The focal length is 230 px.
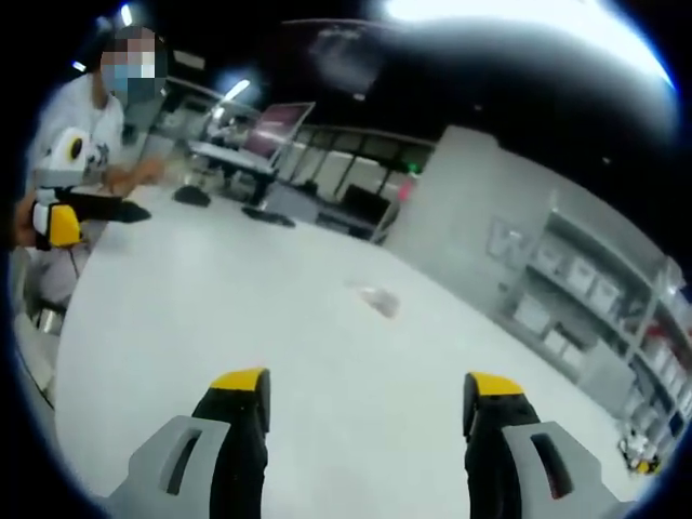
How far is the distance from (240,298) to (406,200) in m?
3.50

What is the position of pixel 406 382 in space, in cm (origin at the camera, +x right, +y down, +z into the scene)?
(5.7, 13.9, 24.9)

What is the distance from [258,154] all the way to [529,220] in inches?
128.49

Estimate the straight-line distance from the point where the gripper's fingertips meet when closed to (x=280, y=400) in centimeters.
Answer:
8.9

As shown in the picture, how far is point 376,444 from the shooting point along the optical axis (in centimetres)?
14.6

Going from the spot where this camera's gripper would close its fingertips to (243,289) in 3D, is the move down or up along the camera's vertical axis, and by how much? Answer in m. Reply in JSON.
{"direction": "up", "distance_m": 0.029}

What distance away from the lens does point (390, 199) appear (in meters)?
3.59

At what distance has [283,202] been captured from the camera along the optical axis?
2466 millimetres

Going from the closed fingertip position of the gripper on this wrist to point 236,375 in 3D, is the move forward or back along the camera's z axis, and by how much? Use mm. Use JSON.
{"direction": "back", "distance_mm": 37}

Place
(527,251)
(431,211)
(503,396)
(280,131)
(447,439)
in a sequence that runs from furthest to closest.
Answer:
(431,211) > (527,251) > (280,131) > (447,439) > (503,396)

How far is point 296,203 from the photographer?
2393mm

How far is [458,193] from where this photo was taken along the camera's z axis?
3.01m

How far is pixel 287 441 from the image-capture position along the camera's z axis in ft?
0.38

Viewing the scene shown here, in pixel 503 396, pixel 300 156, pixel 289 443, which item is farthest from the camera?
pixel 300 156

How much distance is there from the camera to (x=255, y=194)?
77.4cm

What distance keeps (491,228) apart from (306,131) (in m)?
5.08

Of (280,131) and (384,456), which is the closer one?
(384,456)

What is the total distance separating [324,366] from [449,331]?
394 millimetres

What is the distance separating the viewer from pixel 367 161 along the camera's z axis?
4209 mm

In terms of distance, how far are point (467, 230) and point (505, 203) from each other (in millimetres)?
718

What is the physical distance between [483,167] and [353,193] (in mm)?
2159

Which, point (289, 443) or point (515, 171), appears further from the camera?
point (515, 171)

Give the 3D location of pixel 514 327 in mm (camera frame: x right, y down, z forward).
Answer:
(1841, 701, 2191)

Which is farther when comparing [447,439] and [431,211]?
[431,211]

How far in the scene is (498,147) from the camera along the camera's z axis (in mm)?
2681

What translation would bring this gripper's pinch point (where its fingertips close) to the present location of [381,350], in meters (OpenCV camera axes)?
(0.019, 0.056, 0.165)

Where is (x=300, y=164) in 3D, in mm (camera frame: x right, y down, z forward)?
(-1470, -2578, 5153)
